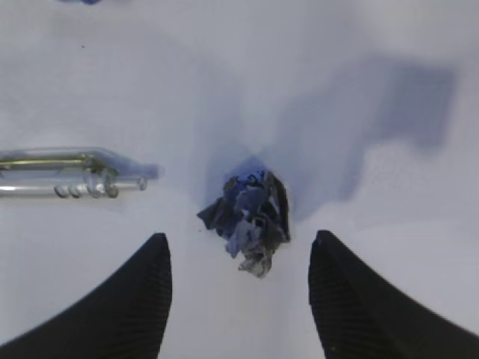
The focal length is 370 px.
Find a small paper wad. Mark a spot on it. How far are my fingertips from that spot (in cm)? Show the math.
Where the fingertips would meet: pixel (237, 242), depth ~ 12.1 cm
Small paper wad: pixel (248, 220), depth ~ 12.0 cm
Ahead = object depth - fingertip depth = 12.0 - 12.1 = -0.1 cm
Right of the fingertips ~ 0.4 cm
Down from the fingertips ~ -0.7 cm
Distance = sqrt(ahead**2 + right**2 + down**2) = sqrt((-0.1)**2 + 0.4**2 + (-0.7)**2) = 0.8 cm
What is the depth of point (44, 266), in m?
0.156
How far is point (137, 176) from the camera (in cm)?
13.4
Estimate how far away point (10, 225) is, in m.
0.149
